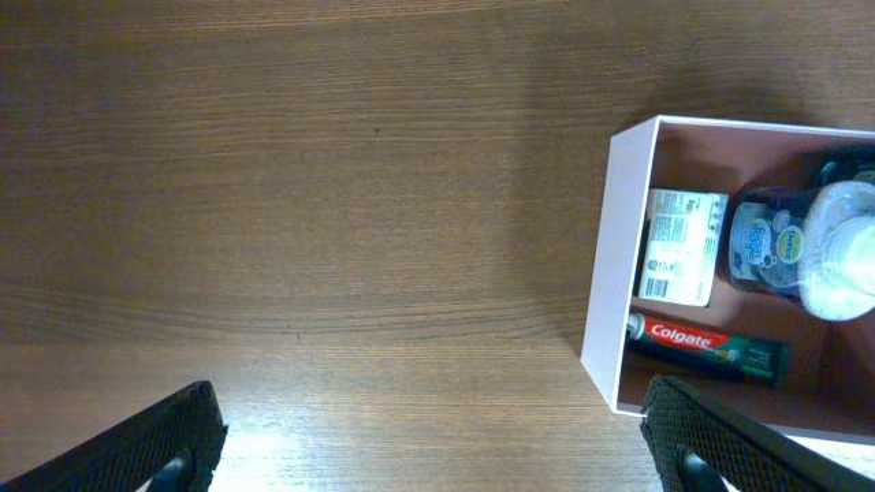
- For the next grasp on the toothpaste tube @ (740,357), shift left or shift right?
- It's right for the toothpaste tube @ (740,357).
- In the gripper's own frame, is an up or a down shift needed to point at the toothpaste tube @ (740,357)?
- It's down.
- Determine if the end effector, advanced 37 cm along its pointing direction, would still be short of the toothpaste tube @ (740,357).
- No
